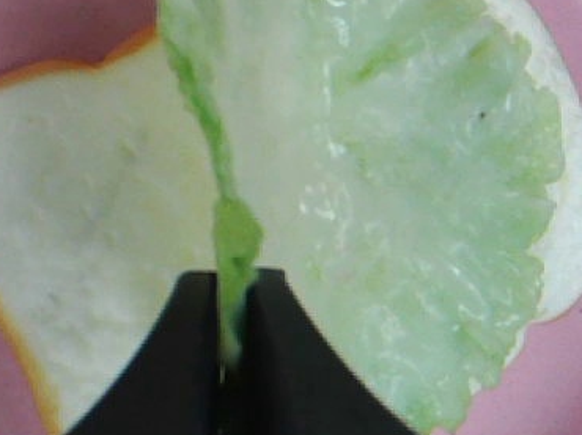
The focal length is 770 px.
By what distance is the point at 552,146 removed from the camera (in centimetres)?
16.2

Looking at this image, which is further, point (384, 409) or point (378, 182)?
point (378, 182)

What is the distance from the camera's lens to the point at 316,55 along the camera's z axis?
0.140 meters

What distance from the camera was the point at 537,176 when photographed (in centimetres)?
16.2

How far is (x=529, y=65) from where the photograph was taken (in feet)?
0.537

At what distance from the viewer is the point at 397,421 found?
0.268 feet

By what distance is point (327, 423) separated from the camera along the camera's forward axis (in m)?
0.080

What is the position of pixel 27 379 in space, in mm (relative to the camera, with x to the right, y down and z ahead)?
(-49, 30, 146)

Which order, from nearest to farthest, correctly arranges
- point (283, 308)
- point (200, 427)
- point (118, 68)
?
1. point (200, 427)
2. point (283, 308)
3. point (118, 68)

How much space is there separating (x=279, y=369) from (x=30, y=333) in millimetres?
72

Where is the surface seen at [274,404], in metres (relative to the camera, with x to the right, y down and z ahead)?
(-0.002, 0.019, 0.084)

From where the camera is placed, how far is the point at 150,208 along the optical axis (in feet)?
0.479

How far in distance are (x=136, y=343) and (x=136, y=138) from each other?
1.55 inches

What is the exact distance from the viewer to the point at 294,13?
137 millimetres

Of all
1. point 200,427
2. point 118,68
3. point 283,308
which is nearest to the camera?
point 200,427

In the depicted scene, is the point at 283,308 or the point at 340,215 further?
the point at 340,215

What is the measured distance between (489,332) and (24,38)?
0.366ft

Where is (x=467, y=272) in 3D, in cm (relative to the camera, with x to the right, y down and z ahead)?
(3.5, 1.1, 16.1)

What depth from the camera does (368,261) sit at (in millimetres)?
151

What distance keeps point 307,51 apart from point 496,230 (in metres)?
0.055

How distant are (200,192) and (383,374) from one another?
5.0 centimetres

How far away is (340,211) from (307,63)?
1.11 inches

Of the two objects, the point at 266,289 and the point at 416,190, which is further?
the point at 416,190
